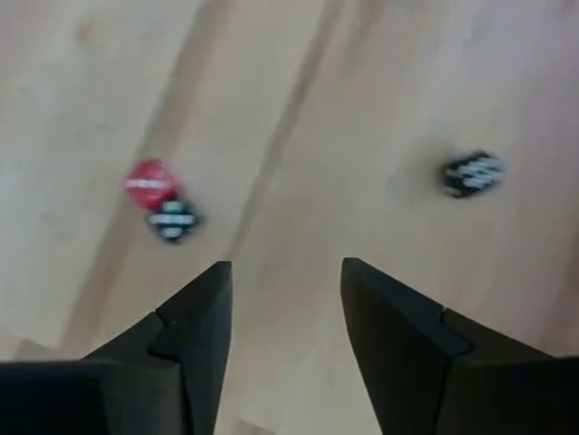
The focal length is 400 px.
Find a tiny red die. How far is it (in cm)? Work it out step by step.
Location: (153, 186)
Opposite edges: (133, 200), (167, 172)
Size in the image = sqrt((167 - 133)**2 + (200 - 172)**2) = 44 px
Actual size ~ 1.5 cm
Distance from the camera = focal length * actual size / size in the image = 400 * 1.5 / 44 = 13.6 cm
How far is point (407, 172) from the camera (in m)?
0.145
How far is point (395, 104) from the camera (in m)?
0.145
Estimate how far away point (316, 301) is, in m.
0.143
